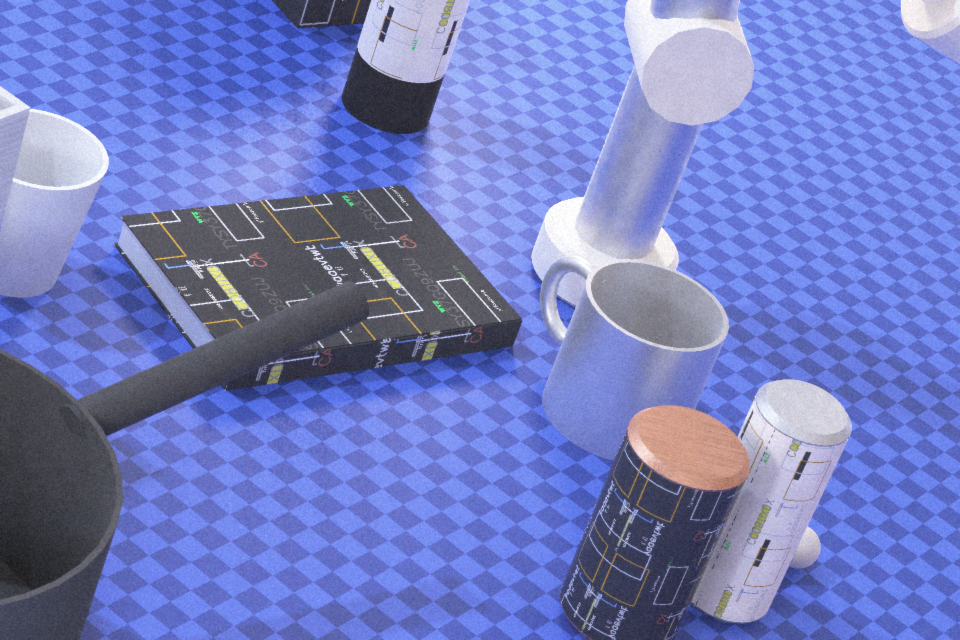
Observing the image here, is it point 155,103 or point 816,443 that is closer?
point 816,443

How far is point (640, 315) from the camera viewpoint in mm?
1666

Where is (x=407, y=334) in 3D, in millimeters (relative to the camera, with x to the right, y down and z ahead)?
(-42, 8, 1628)

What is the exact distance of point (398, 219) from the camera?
5.654ft

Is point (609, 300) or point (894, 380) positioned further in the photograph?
point (894, 380)

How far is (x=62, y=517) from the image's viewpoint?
4.445ft

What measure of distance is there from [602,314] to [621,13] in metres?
0.537

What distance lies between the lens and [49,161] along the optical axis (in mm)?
1598

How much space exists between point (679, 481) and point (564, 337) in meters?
0.231

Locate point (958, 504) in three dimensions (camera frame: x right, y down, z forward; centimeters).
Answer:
(28.5, 11.0, 169.1)

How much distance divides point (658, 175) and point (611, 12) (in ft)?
1.302

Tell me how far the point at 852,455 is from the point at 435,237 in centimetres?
28.3

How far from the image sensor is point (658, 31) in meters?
1.643

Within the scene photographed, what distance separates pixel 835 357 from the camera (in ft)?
5.849

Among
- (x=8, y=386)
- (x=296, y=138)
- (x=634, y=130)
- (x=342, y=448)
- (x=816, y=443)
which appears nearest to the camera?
(x=8, y=386)

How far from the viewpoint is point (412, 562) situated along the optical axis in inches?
58.91

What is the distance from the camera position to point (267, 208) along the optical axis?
66.55 inches

